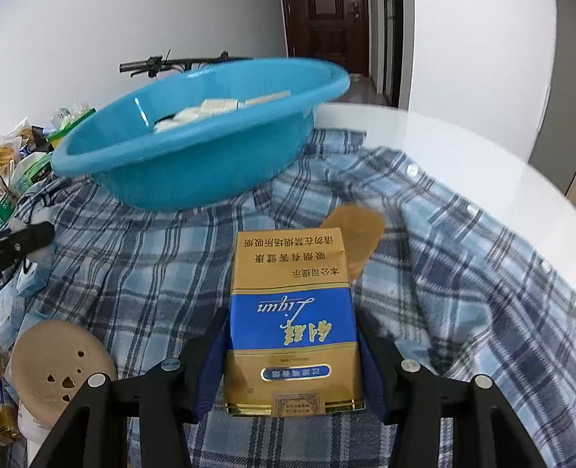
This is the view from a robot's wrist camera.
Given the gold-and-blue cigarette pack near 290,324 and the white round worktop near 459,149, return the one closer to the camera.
the gold-and-blue cigarette pack
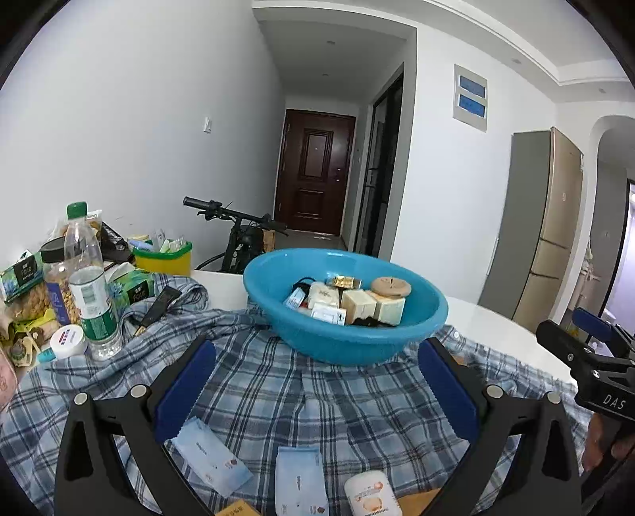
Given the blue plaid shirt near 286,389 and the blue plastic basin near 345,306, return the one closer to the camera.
the blue plaid shirt
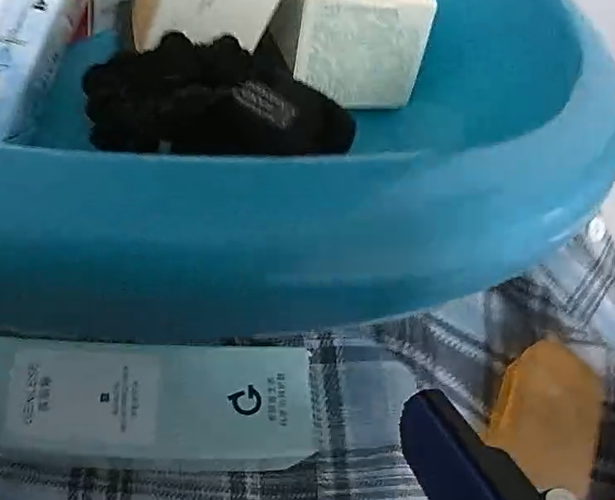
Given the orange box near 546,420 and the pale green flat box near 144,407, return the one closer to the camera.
the pale green flat box
